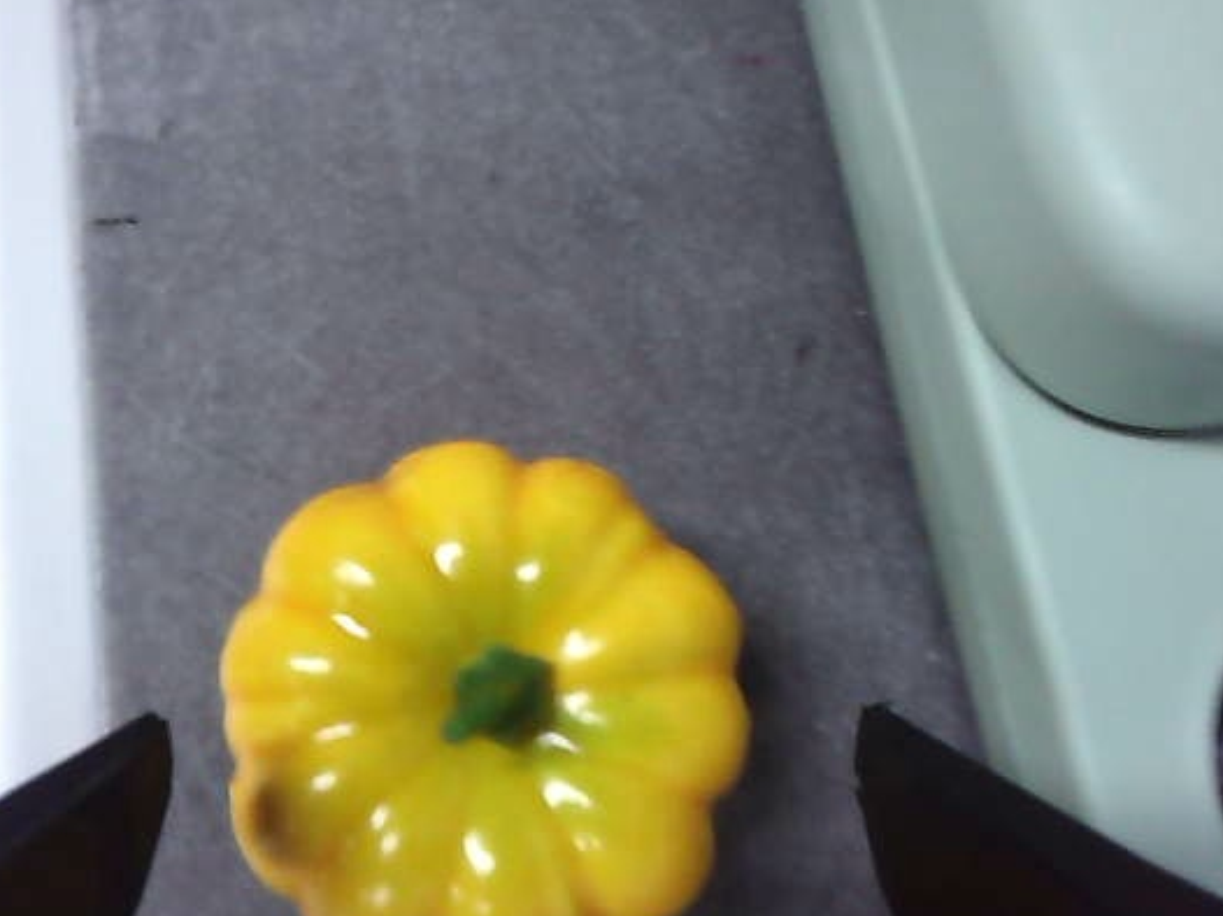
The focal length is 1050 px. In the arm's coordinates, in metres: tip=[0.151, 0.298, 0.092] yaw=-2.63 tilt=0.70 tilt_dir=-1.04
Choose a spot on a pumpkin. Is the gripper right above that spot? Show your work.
Pumpkin: at (484, 705)
Spot straight below the gripper: (520, 755)
Gap right in the picture ~ -0.005 m
Gap up in the picture ~ 0.006 m
Picture right, in the arm's axes = (cos(yaw), sin(yaw)) = (cos(-2.63), sin(-2.63)) = (-0.872, -0.490)
Picture up, in the arm's axes = (-sin(yaw), cos(yaw)) = (0.490, -0.872)
Move = gap right * picture right + gap up * picture up = -0.005 * (-0.872, -0.490) + 0.006 * (0.490, -0.872) = (0.007, -0.003) m
Goal = tip + move = (0.151, 0.298) + (0.007, -0.003) = (0.158, 0.295) m
Length of the move = sqrt(0.007**2 + (-0.003)**2) = 0.008 m
Lined up (within 0.02 m)? 0.008 < 0.02, so yes
